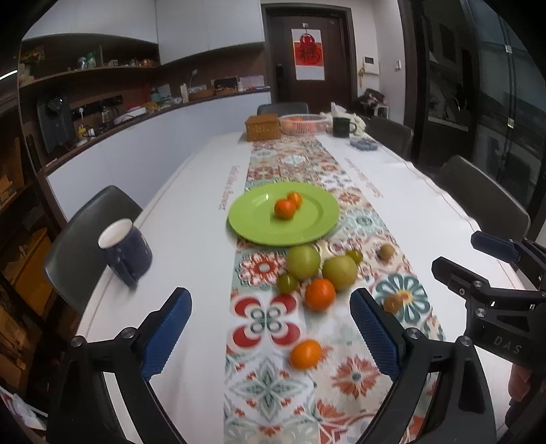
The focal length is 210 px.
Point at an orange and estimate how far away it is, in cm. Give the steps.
Position in the image: (320, 294)
Edges: (307, 307), (331, 282)
Apparent size = √((331 − 307)² + (307 − 282)²) = 35 px
True size ≈ 4.2 cm
Depth = focal length × true size ÷ apparent size = 210 × 4.2 ÷ 35 = 25.2 cm
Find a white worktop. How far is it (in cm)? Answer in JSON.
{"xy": [191, 246], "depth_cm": 38.0}
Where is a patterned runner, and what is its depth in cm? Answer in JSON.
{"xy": [273, 324], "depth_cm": 24.7}
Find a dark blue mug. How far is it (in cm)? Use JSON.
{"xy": [125, 251], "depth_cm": 28.4}
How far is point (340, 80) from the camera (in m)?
1.868
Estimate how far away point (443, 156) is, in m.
1.624
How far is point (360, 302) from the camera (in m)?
0.099
